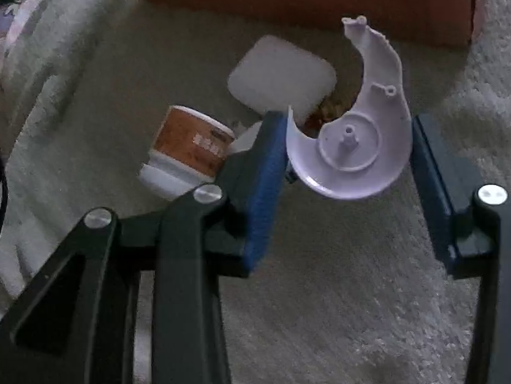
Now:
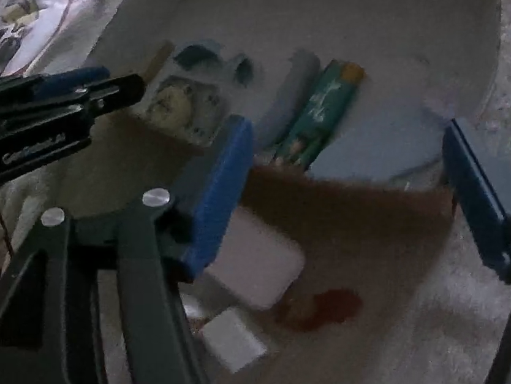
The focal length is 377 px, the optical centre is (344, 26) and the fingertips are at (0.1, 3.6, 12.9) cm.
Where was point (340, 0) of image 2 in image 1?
out of view
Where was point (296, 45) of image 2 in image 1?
out of view
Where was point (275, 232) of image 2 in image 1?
[311, 50]
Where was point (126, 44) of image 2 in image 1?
out of view
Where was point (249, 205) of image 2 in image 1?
[283, 36]
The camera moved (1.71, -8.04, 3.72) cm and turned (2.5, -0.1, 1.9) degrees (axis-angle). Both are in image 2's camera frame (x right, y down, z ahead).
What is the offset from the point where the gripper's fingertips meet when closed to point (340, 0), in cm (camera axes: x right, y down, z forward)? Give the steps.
Match in image 1: out of view, so can't triangulate
Depth ≈ 28.7 cm
Right of the camera = (x - centre x) × depth / focal length = (340 - 344) × 28.7 / 377 = -0.3 cm
Down from the camera = (y - centre y) × depth / focal length = (0 - 26) × 28.7 / 377 = -2.0 cm
From the fingertips = (right, down, depth) - fingertips = (-0.3, -2.0, 28.7) - (0.1, 3.6, 12.9) = (-0.4, -5.6, 15.8) cm
Would closing now pinch that exact spot? no
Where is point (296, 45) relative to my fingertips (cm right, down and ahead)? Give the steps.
Match in image 1: out of view, so can't triangulate
Depth ≈ 26.7 cm
Right of the camera = (x - centre x) × depth / focal length = (296 - 344) × 26.7 / 377 = -3.4 cm
Down from the camera = (y - centre y) × depth / focal length = (45 - 26) × 26.7 / 377 = 1.3 cm
From the fingertips = (right, down, depth) - fingertips = (-3.4, 1.3, 26.7) - (0.1, 3.6, 12.9) = (-3.5, -2.3, 13.8) cm
Would closing now pinch that exact spot? no
